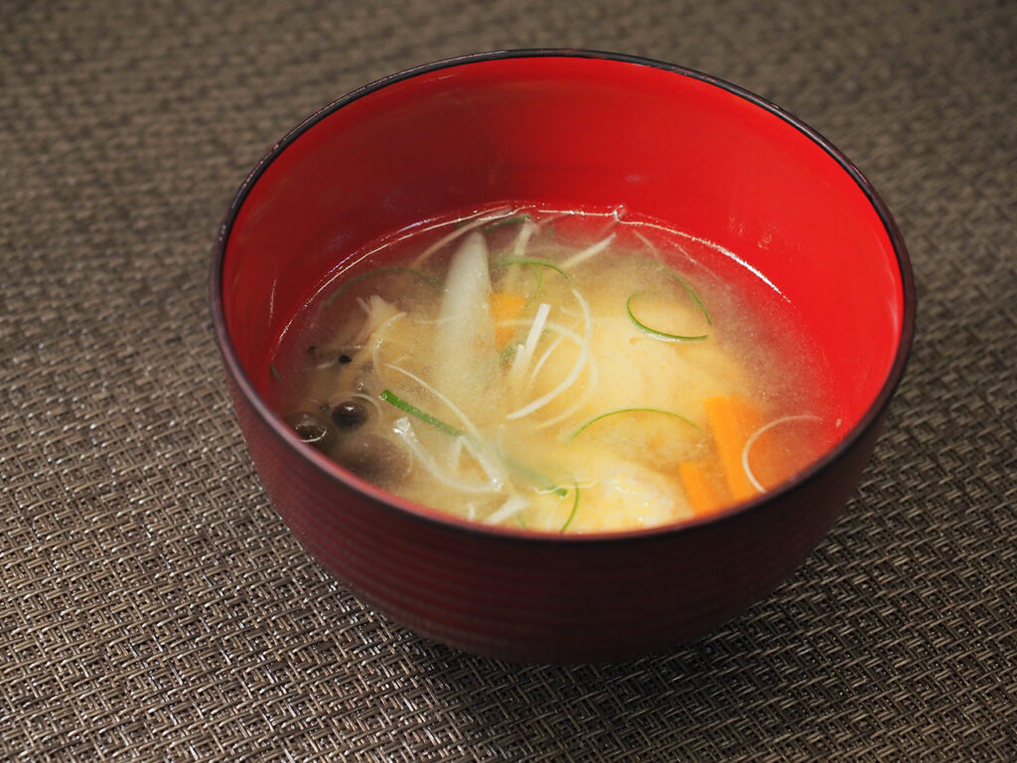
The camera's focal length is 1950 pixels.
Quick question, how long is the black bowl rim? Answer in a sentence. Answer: Judging from the image, the black bowl rim is about 10.9 centimeters long.
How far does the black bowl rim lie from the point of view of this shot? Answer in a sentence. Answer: The camera depth at the black bowl rim is 28.8 centimeters.
